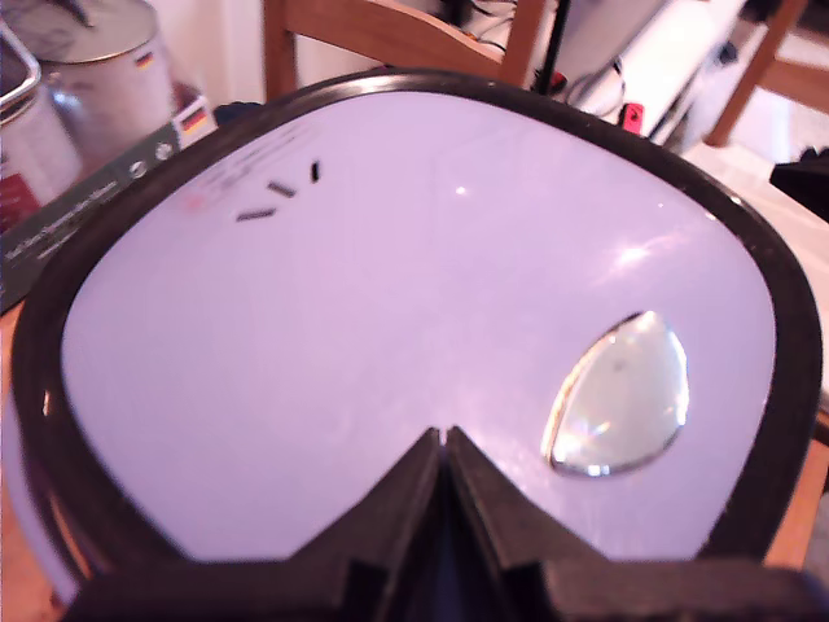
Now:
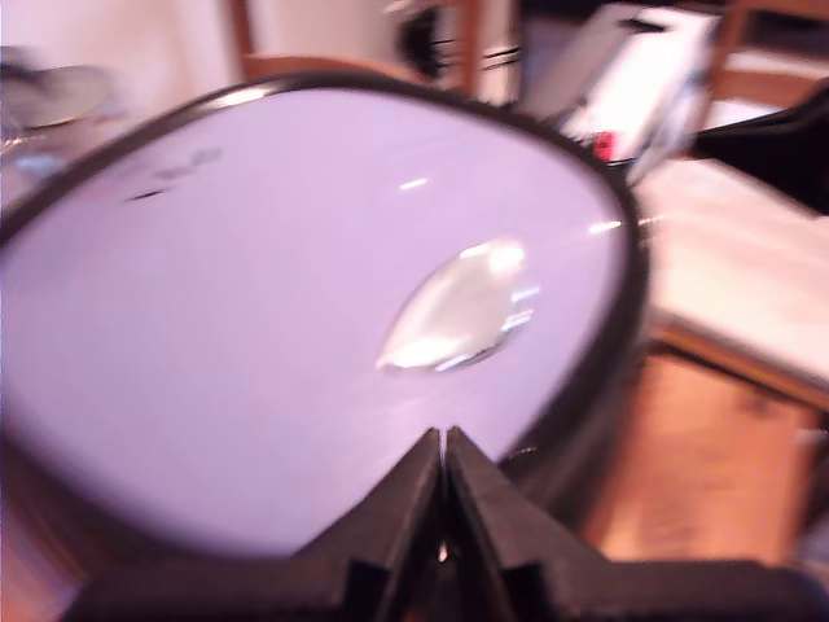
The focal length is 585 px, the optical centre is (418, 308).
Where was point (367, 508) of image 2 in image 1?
on the gripper
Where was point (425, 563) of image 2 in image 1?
on the gripper
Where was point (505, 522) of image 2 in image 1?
on the gripper
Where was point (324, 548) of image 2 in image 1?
on the gripper
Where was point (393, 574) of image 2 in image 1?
on the gripper
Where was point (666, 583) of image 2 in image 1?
on the gripper
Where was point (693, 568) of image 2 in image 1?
on the gripper
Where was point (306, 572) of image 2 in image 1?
on the gripper
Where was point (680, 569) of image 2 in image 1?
on the gripper
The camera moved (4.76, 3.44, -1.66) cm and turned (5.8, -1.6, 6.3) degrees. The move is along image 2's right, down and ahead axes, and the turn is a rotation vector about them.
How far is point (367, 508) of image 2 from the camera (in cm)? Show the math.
Match in image 1: it moves with the camera, so can't triangulate
Estimated depth: about 9.4 cm
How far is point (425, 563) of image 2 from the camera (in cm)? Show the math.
Match in image 1: it moves with the camera, so can't triangulate
Estimated depth: about 10.1 cm
